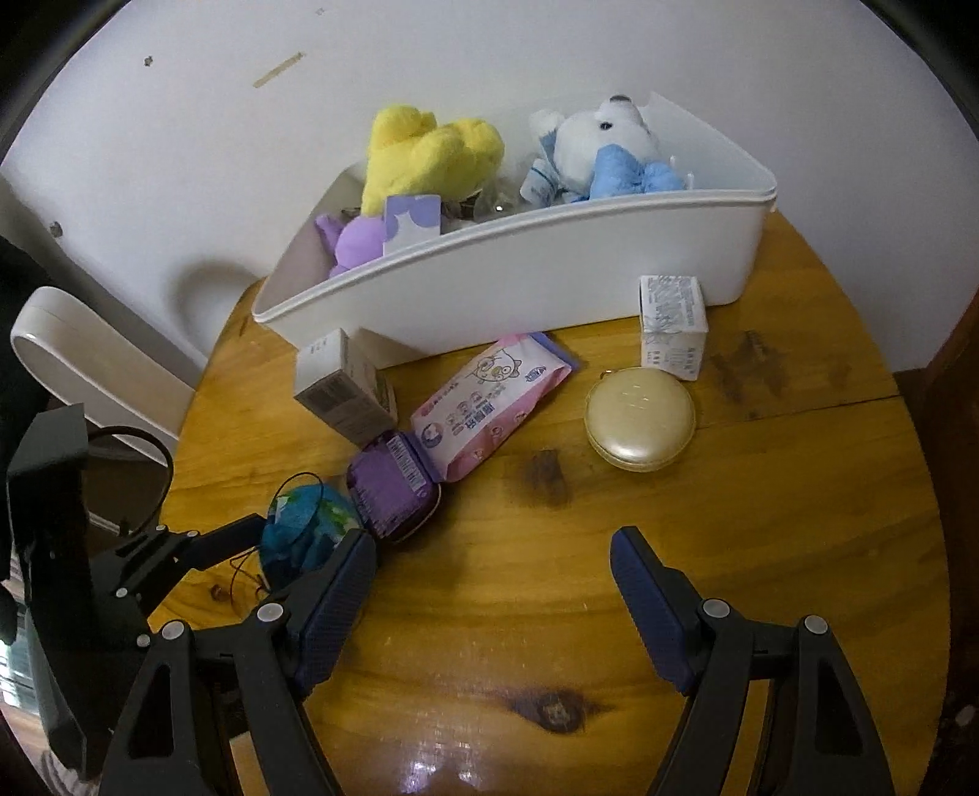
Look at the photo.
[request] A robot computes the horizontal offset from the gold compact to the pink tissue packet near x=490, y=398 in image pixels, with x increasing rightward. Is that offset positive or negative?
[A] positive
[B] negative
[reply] B
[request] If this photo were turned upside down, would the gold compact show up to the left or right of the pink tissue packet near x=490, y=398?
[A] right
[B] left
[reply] B
